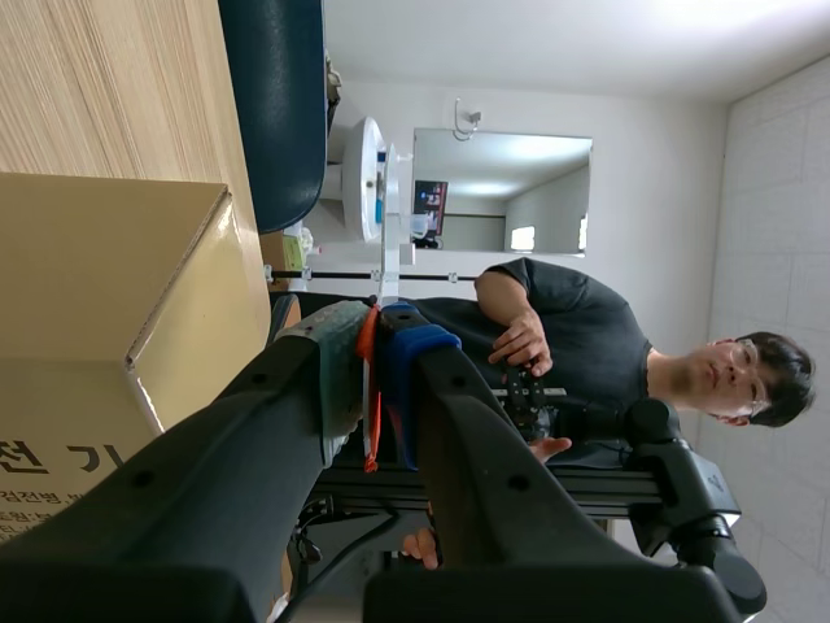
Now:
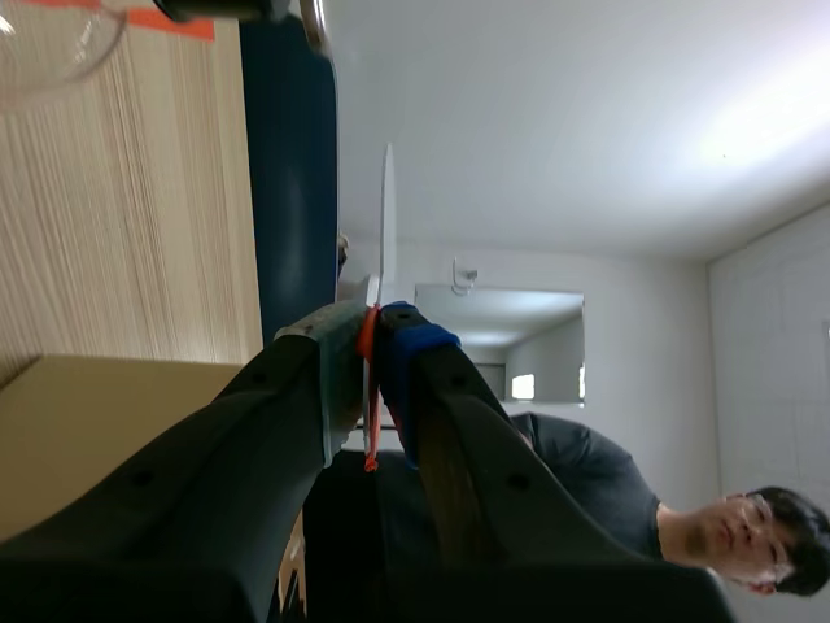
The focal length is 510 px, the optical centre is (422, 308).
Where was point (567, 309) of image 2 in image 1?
[573, 156]
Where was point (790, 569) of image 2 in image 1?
[767, 404]
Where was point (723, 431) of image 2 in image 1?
[718, 282]
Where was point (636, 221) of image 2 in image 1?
[657, 55]
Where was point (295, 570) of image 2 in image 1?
hidden
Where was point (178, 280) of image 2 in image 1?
[136, 97]
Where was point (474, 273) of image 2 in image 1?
[477, 115]
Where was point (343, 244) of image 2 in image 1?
[334, 82]
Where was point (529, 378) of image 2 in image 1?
[530, 230]
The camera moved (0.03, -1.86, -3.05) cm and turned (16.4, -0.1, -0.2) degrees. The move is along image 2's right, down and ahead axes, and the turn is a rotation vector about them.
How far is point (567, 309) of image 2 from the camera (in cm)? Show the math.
In image 1: (573, 156)
Lens distortion: small
Corrected for the turn = (573, 156) rotated by (-16.4, 0.1, 0.2) degrees = (568, 307)
Shift in y = 307 − 309 = -2 px, too small to triangulate
Depth by eye ≈ 290.5 cm
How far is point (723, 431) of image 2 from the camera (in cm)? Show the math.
In image 1: (718, 282)
Lens distortion: small
Corrected for the turn = (718, 282) rotated by (-16.4, 0.1, 0.2) degrees = (727, 431)
Shift in x = 727 − 723 = 4 px, too small to triangulate
Depth by eye ≈ 261.1 cm
